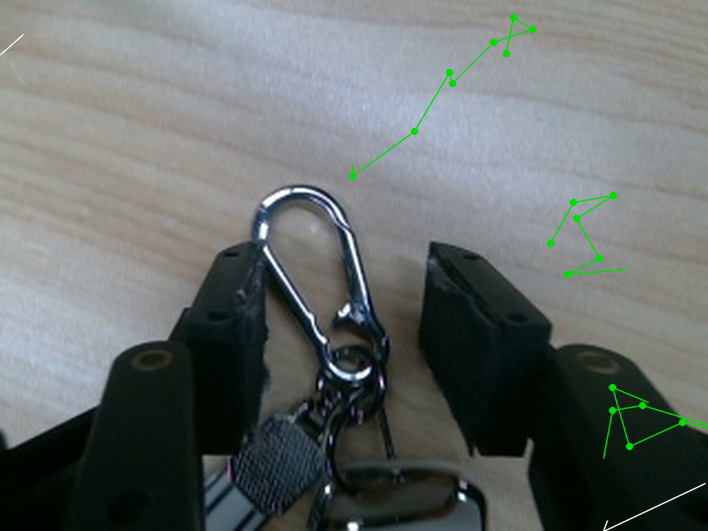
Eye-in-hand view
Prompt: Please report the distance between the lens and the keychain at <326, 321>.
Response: 4.3 inches

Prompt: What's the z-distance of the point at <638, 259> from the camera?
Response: 4.7 inches

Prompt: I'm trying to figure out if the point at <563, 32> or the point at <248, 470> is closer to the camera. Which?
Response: the point at <248, 470>

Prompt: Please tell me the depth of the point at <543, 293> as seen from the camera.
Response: 4.6 inches

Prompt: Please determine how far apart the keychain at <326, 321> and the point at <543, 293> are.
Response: 2.0 inches

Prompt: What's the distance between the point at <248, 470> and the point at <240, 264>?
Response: 1.7 inches

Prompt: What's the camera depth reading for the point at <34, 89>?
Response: 4.0 inches

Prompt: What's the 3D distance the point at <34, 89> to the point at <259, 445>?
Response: 3.7 inches

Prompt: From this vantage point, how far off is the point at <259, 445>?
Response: 3.9 inches

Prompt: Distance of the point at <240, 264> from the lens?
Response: 3.4 inches

